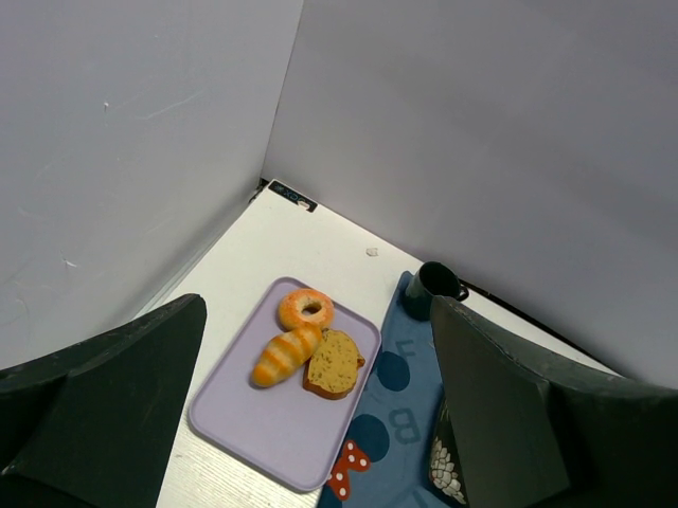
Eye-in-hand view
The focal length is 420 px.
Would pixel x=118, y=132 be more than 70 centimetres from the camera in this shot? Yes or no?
no
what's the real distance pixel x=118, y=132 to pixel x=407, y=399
57 centimetres
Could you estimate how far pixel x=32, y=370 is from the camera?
8 centimetres
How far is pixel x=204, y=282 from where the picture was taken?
70 centimetres
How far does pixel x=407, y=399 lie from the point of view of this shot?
69 centimetres
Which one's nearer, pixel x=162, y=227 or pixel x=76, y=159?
pixel x=76, y=159
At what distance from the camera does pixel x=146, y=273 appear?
64 centimetres
